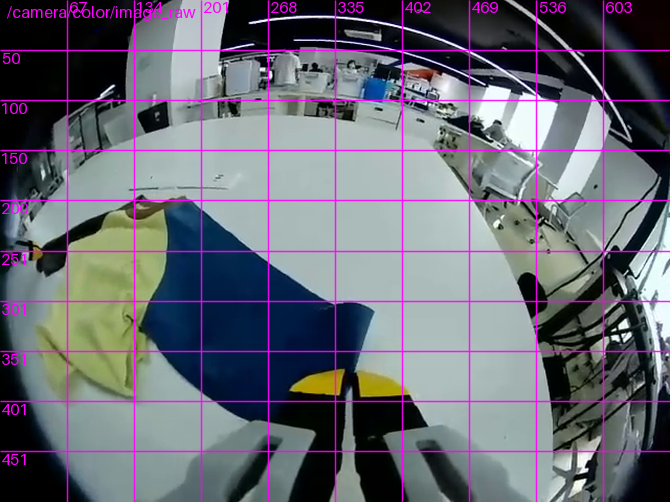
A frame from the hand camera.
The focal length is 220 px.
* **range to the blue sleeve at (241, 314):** 6.5 inches
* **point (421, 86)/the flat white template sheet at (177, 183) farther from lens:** point (421, 86)
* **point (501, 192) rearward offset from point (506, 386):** 56.2 inches
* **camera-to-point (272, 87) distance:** 69.7 inches
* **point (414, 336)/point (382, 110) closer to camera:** point (414, 336)
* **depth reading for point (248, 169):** 13.0 inches
